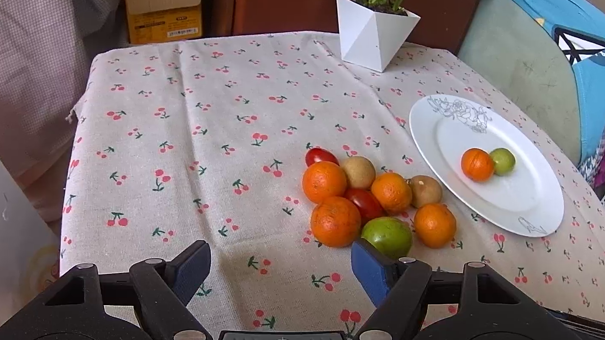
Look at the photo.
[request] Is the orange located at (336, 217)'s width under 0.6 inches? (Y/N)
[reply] N
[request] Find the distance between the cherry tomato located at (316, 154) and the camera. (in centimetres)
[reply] ~23.2 centimetres
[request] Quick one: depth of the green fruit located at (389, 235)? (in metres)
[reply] ~0.176 metres
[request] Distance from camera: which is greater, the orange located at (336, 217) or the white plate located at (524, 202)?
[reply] The white plate
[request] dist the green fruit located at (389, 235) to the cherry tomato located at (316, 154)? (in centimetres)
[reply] ~8.4 centimetres
